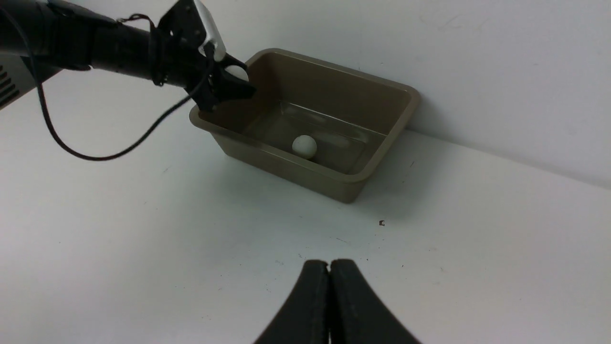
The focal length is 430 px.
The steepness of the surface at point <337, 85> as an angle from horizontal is 89 deg.
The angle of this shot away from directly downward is 43 deg.
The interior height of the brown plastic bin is 9.6 cm.
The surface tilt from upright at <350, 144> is 90 deg.
